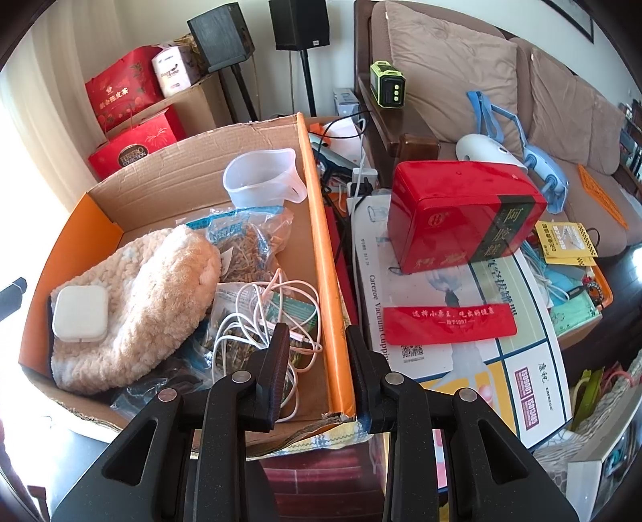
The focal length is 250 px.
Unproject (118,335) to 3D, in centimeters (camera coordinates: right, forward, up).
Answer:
(-13.8, 12.8, -4.8)

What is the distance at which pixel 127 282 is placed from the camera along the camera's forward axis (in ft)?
0.644

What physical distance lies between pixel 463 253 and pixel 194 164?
336 mm

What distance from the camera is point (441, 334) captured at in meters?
0.241

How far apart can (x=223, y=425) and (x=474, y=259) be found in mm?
337

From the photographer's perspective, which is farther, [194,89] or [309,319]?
[194,89]

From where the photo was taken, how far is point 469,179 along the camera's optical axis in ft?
0.720

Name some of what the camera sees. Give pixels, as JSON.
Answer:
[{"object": "clear measuring cup", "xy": [260, 178]}]

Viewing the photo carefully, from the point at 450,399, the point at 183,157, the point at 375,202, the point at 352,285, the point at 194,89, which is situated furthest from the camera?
the point at 194,89

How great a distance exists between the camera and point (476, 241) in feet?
0.824

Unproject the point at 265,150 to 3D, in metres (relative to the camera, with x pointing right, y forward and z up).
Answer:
(-0.048, 0.220, 0.114)

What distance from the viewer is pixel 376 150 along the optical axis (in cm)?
49.9

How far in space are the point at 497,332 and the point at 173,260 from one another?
33.2cm

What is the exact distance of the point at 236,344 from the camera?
151 mm

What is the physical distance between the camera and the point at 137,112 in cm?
49.2

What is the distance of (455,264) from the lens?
29.0 cm

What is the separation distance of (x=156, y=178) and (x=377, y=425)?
31.5 centimetres
